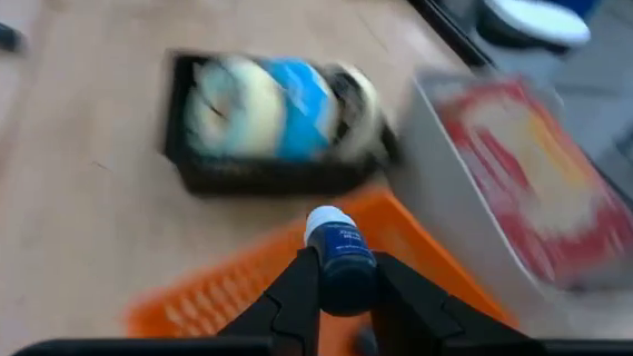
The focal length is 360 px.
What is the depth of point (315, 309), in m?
0.07
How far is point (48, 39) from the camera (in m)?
0.32
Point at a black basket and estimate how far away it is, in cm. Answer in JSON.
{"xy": [215, 176], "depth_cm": 21.9}
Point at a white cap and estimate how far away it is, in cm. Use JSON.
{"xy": [324, 215], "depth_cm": 11.7}
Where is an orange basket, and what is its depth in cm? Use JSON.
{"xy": [193, 307], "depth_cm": 15.8}
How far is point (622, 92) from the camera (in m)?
2.56
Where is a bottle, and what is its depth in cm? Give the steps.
Position in the image: (332, 235)
Endpoints: (319, 265), (371, 252)
Size in the image = sqrt((371 - 319)^2 + (265 - 252)^2) = 54 px
Physical size: about 1.4 cm
Distance from the camera = focal length * physical size / size in the image = 360 * 1.4 / 54 = 9.3 cm
